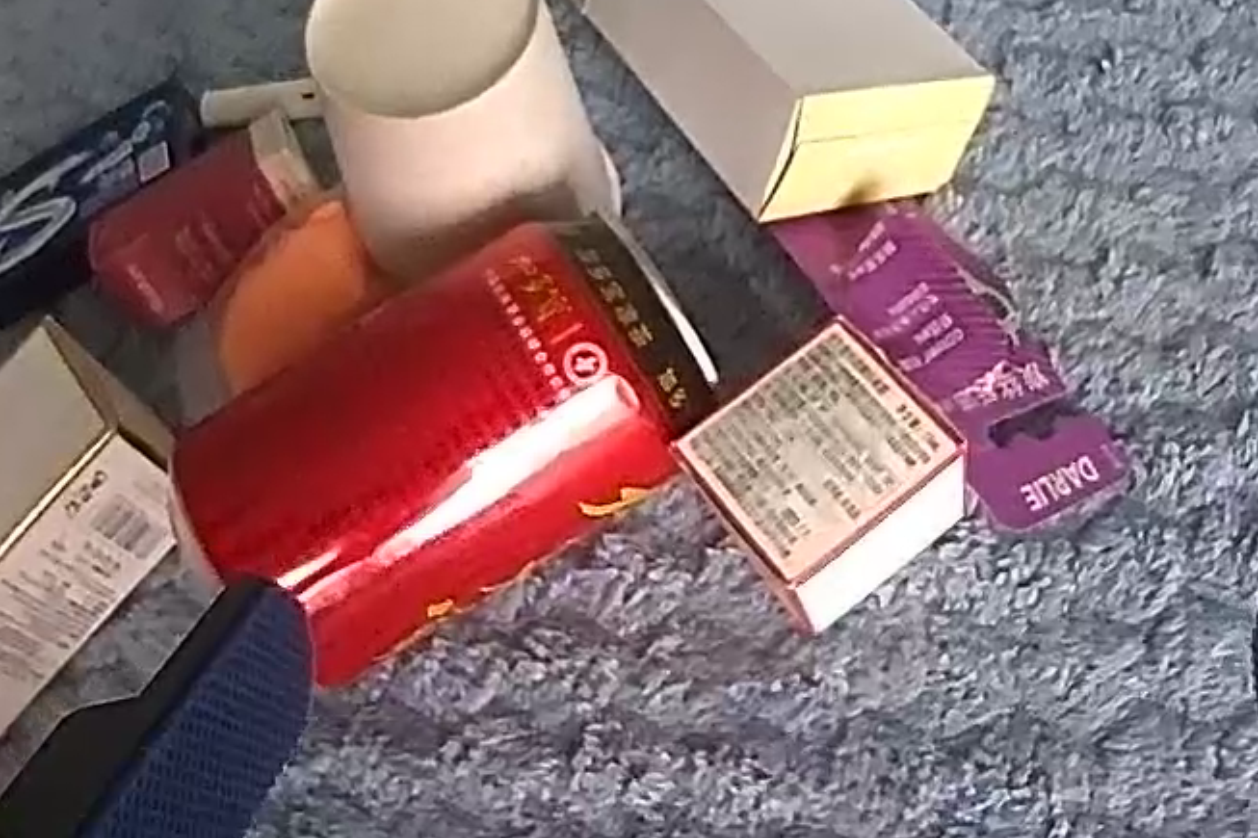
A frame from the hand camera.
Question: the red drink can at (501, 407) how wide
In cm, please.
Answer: I'd put it at 6 cm.

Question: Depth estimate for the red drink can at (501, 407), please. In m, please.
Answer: Its depth is about 0.22 m.

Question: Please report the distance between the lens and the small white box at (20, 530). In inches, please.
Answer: 9 in, roughly.

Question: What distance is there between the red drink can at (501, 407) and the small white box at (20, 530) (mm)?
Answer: About 129 mm, straight-line.

